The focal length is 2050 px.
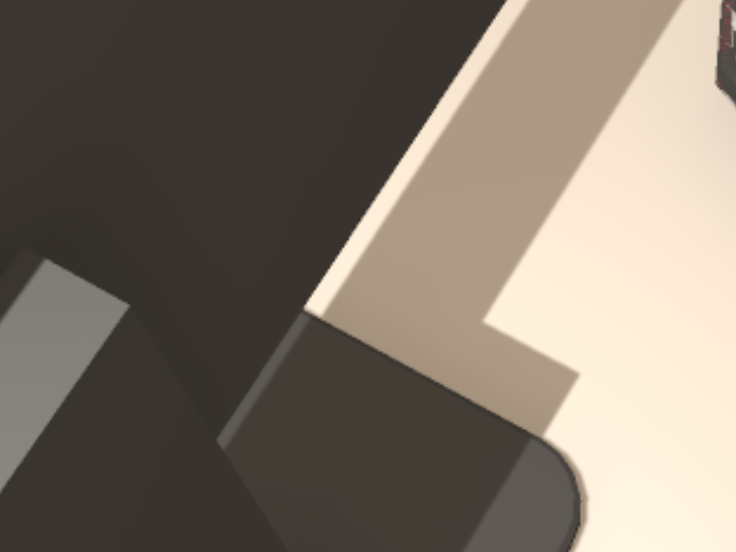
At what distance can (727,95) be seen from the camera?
2.308ft

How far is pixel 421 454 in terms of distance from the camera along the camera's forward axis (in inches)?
26.07

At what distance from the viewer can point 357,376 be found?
2.213 feet

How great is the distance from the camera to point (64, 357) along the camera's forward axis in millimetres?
396
